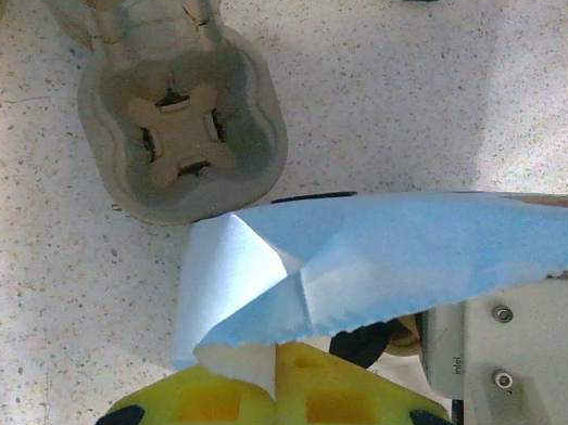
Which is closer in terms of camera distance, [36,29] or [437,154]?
[36,29]

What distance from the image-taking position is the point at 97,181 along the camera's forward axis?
0.285 m

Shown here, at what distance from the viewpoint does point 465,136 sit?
373mm

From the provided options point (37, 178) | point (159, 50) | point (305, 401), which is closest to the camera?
point (305, 401)

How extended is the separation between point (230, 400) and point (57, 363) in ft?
0.843

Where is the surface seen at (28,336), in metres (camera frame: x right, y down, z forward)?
(-0.167, 0.082, 0.269)

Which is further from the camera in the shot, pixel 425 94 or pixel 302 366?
pixel 425 94

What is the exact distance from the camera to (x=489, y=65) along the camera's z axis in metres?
0.383

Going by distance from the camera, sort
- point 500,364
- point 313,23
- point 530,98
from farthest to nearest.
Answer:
point 530,98, point 313,23, point 500,364

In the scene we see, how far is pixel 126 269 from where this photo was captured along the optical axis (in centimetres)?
28.9

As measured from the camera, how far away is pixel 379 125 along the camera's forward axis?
350mm

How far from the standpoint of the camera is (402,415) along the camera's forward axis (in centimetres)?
6.2

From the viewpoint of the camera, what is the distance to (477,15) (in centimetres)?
38.2

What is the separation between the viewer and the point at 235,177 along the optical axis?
0.810ft

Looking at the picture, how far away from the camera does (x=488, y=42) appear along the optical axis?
1.261 ft

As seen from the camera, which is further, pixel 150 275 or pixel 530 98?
pixel 530 98

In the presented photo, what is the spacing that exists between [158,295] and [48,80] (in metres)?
0.165

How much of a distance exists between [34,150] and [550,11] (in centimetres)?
46.6

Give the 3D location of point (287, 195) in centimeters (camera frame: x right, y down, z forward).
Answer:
(0.2, -1.3, 32.5)

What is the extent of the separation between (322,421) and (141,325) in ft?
0.815

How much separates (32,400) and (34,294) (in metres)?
0.069

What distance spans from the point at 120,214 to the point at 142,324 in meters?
0.079

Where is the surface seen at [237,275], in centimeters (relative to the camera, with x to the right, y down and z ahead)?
(-0.8, 1.1, 7.1)
